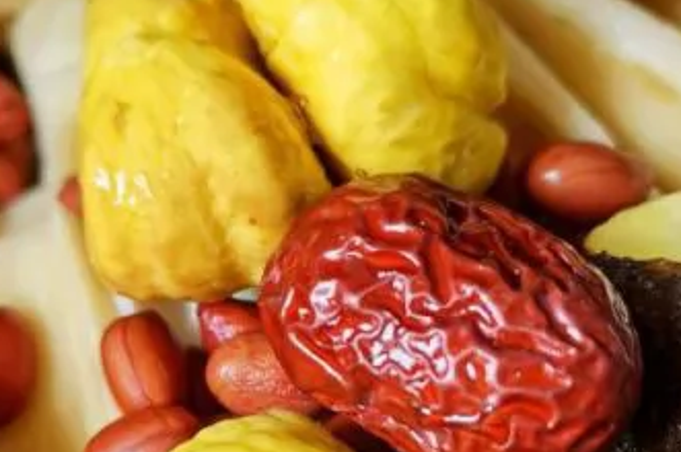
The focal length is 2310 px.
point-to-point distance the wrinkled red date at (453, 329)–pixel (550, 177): 3.5 centimetres
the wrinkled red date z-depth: 18.3 centimetres
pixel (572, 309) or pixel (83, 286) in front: Pixel (572, 309)
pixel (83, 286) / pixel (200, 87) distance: 2.6 centimetres
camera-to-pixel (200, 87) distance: 20.1 centimetres
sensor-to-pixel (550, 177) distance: 21.3 centimetres
